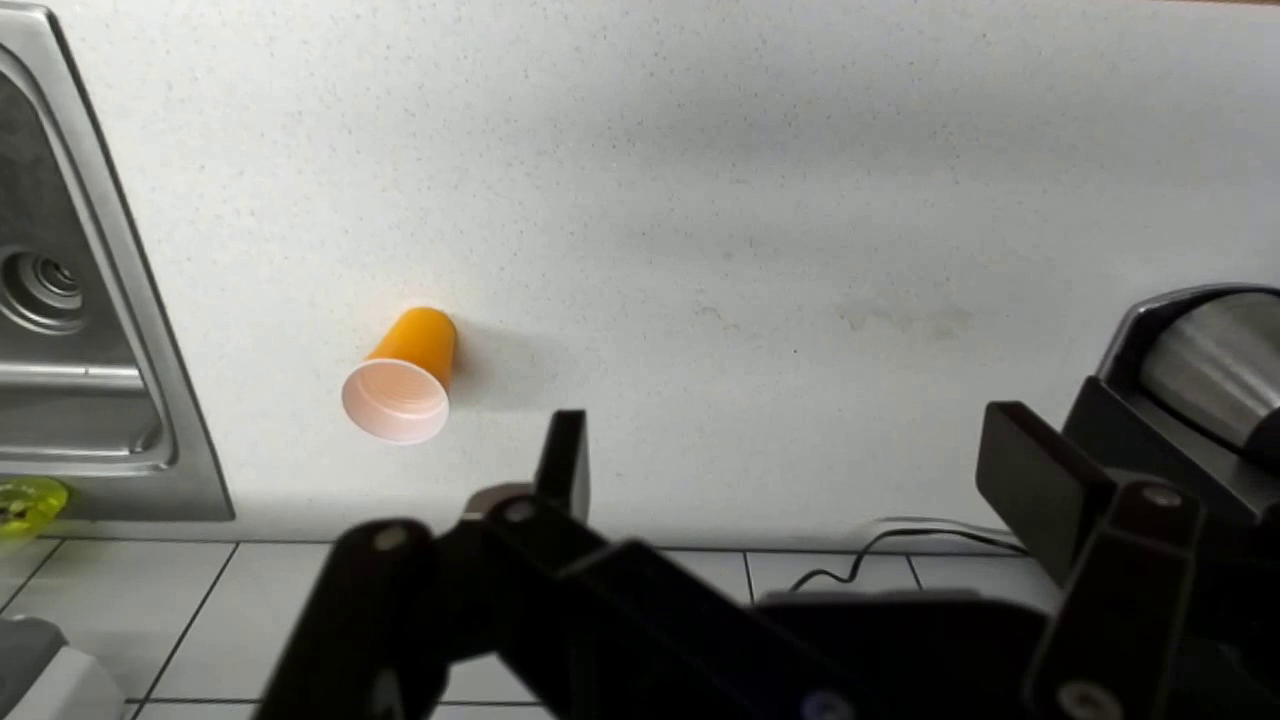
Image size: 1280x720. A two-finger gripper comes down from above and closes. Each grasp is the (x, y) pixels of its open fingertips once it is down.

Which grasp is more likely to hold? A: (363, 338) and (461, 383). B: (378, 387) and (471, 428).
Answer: A

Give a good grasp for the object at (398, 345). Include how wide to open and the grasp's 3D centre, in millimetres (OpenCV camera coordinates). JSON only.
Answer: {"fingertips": [[361, 340], [464, 376]], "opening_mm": 89, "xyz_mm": [-199, 6, 625]}

